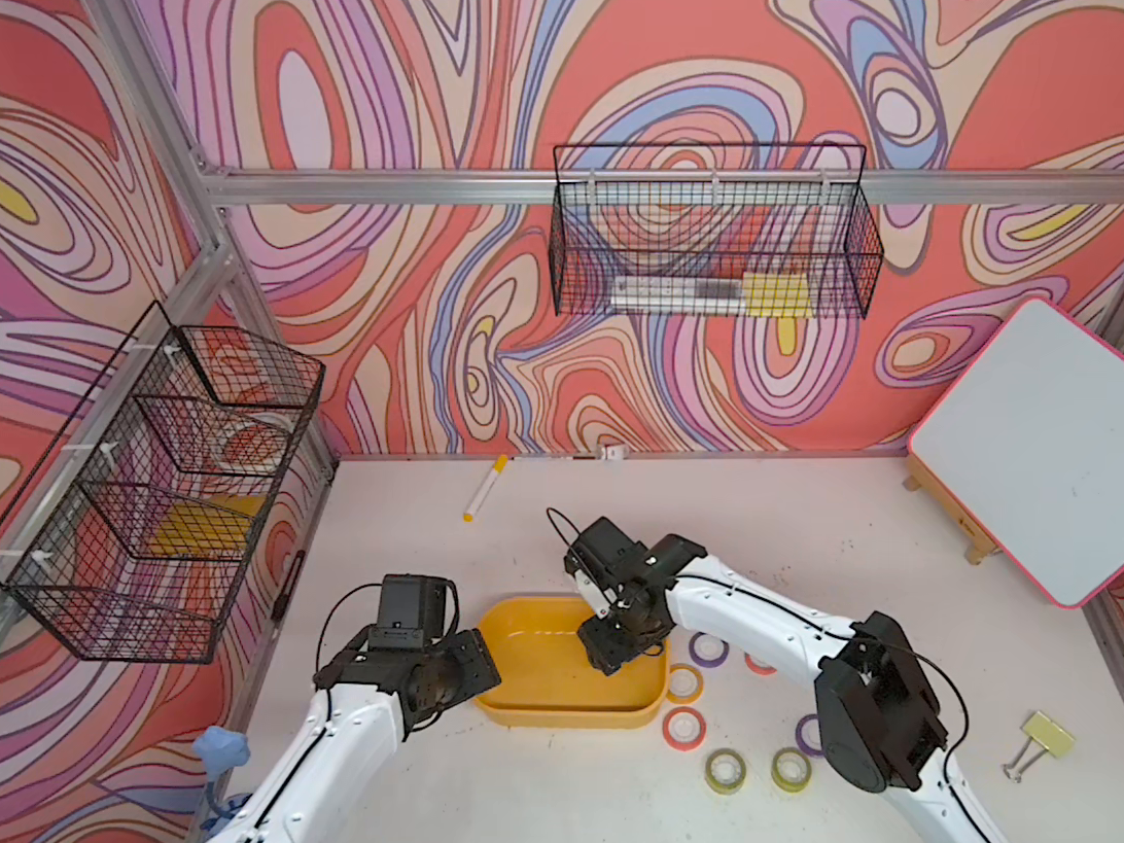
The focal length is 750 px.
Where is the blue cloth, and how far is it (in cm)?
(221, 750), 67.0 cm
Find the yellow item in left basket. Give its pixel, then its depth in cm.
(207, 525), 72.5 cm
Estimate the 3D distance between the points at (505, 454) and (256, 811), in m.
0.81
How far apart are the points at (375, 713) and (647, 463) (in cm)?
73.8
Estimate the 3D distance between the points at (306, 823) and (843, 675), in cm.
39.3
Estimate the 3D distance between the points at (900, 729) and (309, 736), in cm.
45.3
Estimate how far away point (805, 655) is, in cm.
61.8
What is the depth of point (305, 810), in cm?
47.2
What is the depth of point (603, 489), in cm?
119.0
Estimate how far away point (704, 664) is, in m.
0.99
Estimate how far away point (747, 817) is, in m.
0.87
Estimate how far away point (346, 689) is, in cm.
58.3
